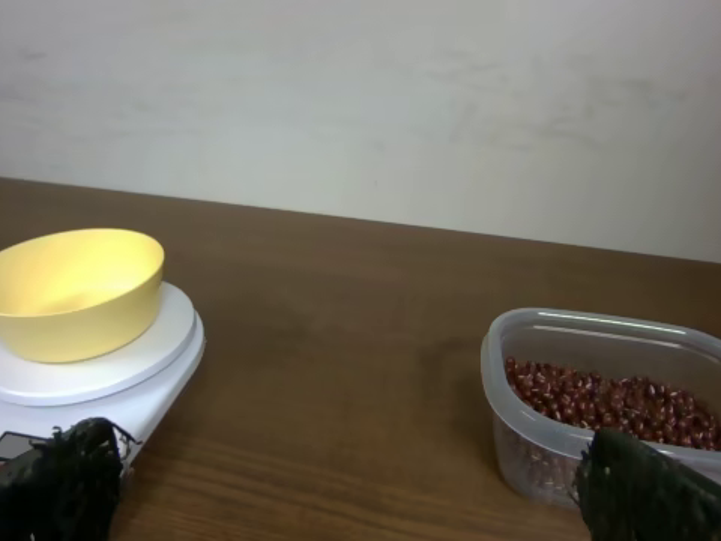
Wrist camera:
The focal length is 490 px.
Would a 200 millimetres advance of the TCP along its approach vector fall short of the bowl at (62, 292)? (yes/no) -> yes
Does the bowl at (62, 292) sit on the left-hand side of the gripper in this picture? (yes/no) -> yes
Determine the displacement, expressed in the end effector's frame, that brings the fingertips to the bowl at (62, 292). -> left by 225 millimetres, down by 97 millimetres and forward by 254 millimetres
